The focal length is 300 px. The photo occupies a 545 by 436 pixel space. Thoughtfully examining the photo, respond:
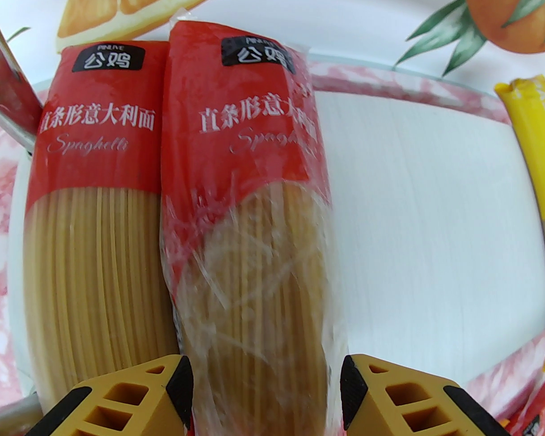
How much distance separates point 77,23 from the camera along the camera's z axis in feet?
0.599

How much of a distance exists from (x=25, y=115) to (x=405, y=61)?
36.8 cm

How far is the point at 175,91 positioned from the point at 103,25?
0.612ft

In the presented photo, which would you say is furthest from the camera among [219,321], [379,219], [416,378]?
[379,219]

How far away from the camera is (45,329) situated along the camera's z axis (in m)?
0.085

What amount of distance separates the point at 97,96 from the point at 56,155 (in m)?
0.034

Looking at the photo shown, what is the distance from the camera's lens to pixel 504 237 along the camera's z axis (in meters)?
0.173

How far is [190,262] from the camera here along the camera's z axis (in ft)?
0.331

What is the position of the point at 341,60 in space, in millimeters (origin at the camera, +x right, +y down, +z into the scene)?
(73, -163, 275)

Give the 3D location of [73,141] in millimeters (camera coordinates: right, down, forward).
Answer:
(-86, -33, 105)

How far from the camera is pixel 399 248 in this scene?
0.155 metres

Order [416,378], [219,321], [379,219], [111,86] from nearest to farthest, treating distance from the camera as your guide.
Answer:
1. [416,378]
2. [219,321]
3. [111,86]
4. [379,219]

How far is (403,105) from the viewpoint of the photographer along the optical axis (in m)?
0.183

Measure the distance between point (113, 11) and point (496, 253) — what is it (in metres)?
0.365

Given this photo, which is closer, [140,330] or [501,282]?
[140,330]

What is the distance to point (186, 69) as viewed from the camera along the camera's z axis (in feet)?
0.390

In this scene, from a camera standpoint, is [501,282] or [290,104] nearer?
[290,104]

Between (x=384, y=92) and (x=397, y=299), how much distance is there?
0.700 ft

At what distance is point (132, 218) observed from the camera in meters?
0.108

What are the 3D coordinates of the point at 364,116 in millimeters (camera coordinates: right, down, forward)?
(57, -63, 174)

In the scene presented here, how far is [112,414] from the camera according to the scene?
5.5cm

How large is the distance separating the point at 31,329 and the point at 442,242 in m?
0.219

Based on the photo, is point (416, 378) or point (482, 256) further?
point (482, 256)
